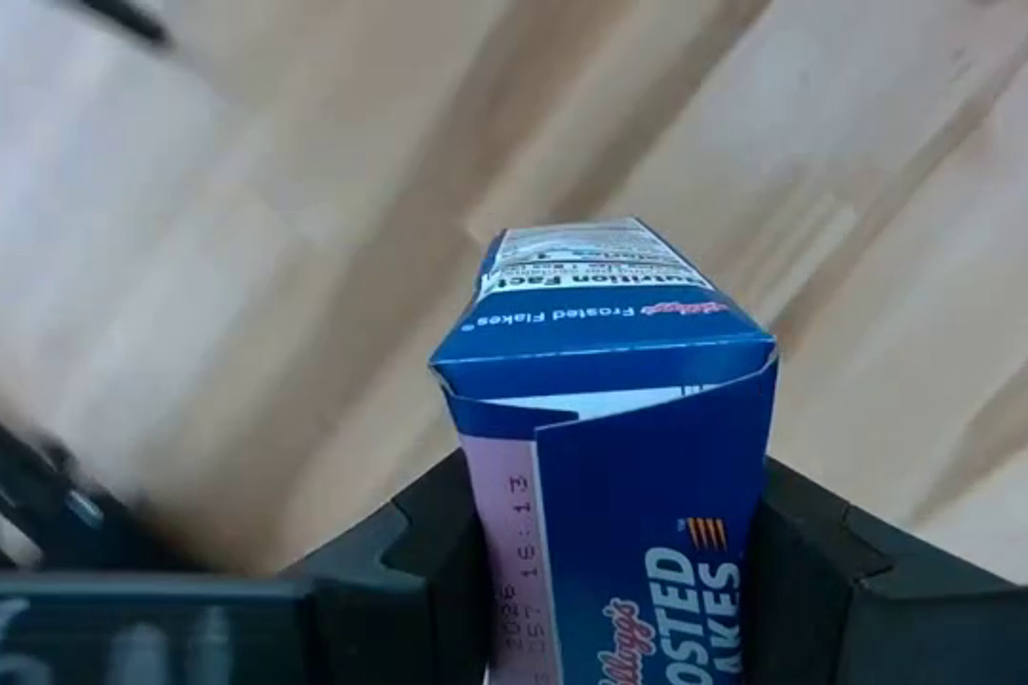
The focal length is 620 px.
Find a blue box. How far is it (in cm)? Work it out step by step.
Location: (606, 362)
Edges: (465, 451), (764, 451)
Size in pixels = 764 − 465 = 299 px
True size ≈ 3.5 cm
Distance from the camera = focal length × true size ÷ size in pixels = 620 × 3.5 ÷ 299 = 7.3 cm
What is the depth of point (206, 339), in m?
0.293
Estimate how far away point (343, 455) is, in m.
0.294
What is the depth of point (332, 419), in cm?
29.2
